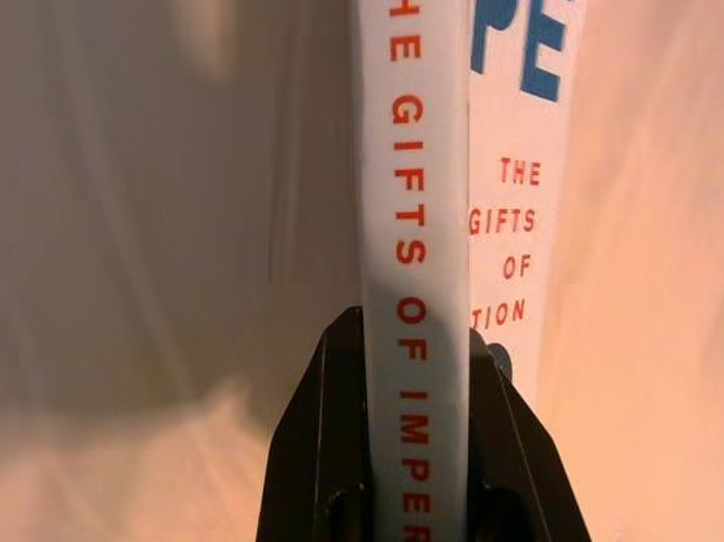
Operator: The spot at pixel 502,409 is how far from the camera in cm?
Robot: 7.5
Operator: Find the distance between the spot at pixel 502,409 and the spot at pixel 557,518. I need it in cm.
Robot: 1.6
Operator: The spot at pixel 362,397 nearer to the lens than the spot at pixel 509,182? Yes or no?
Robot: Yes.
Operator: Any idea how far the spot at pixel 424,503 is from the spot at pixel 454,217 in cm?
Robot: 3.6
Operator: Checking: how far is the spot at pixel 454,217 from my camera right now in cm?
Robot: 6.3
Operator: Please report the distance between the lens and the spot at pixel 557,518. I need it in cm.
Robot: 6.3
Operator: Please report the distance between the lens and the spot at pixel 287,471. I need it in cm.
Robot: 6.5
Operator: At what distance from the camera does the spot at pixel 424,503 appear in cm?
Robot: 6.6
